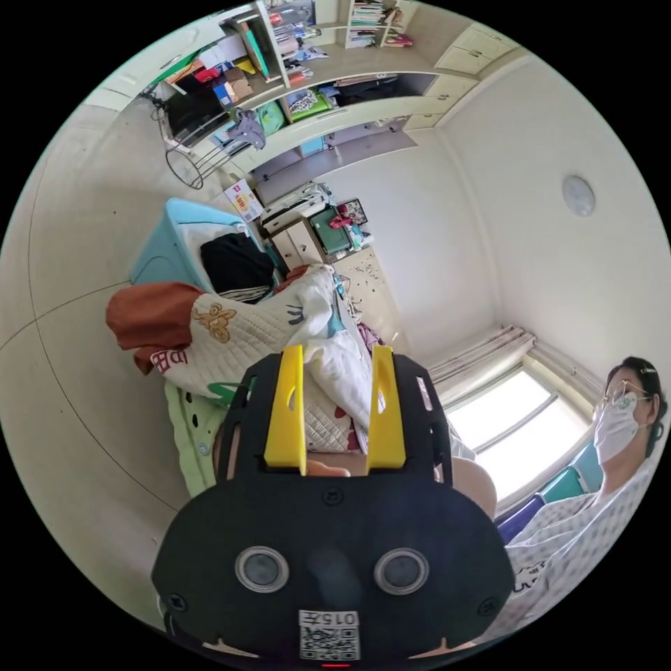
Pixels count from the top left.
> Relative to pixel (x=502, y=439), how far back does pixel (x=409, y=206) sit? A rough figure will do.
0.6 m
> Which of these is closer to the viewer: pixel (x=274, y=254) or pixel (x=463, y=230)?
pixel (x=274, y=254)
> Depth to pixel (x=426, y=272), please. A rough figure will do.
2.5 m
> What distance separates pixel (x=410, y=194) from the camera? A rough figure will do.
2.1 m
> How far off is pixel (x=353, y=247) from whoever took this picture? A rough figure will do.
2.1 m
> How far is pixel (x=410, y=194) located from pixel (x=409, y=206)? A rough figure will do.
0.2 m
